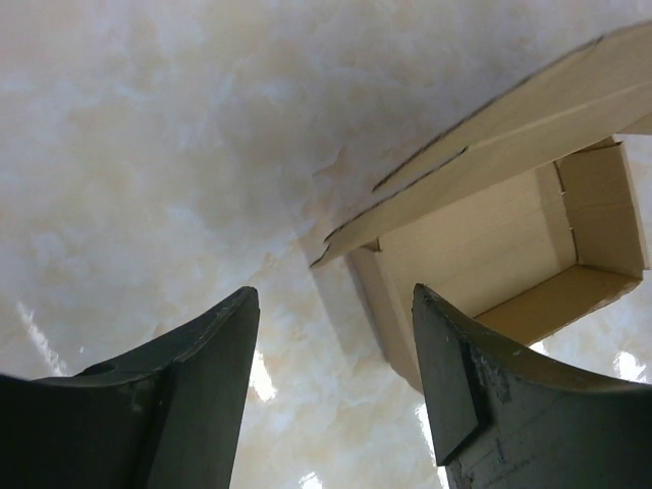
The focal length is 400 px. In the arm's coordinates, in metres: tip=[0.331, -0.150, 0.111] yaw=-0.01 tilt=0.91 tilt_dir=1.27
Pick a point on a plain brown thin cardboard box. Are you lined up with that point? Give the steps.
Plain brown thin cardboard box: pixel (517, 223)
Where the gripper would land if lowered straight down: (280, 274)
Offset right in the image ~ 0.182 m
Offset up in the image ~ 0.033 m
Image right, in the arm's axes = (cos(yaw), sin(yaw)) = (cos(-0.01), sin(-0.01)) = (1.000, -0.010)
Image up, in the arm's axes = (-sin(yaw), cos(yaw)) = (0.010, 1.000)
Move = offset right * image right + offset up * image up = 0.182 * (1.000, -0.010) + 0.033 * (0.010, 1.000) = (0.182, 0.031) m
New position = tip + move = (0.331, -0.150) + (0.182, 0.031) = (0.513, -0.119) m
Length of the move = sqrt(0.182**2 + 0.031**2) = 0.185 m
Lined up (within 0.02 m)? 0.185 >= 0.02, so no
